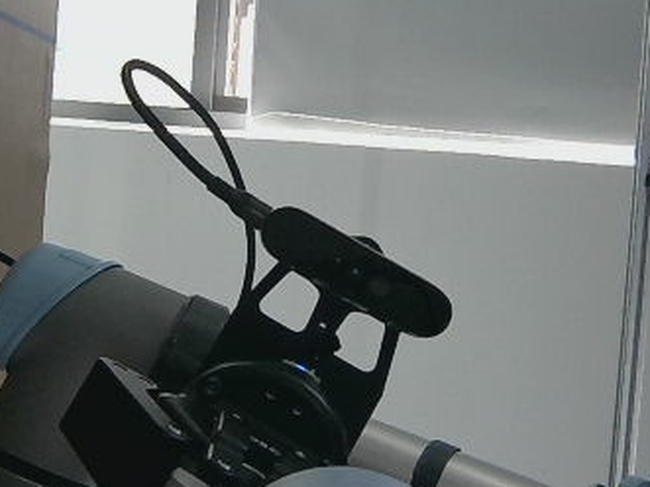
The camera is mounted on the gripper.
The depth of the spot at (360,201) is 8.3 feet.
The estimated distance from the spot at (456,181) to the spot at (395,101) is 0.9 feet.
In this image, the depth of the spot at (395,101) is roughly 8.3 feet.
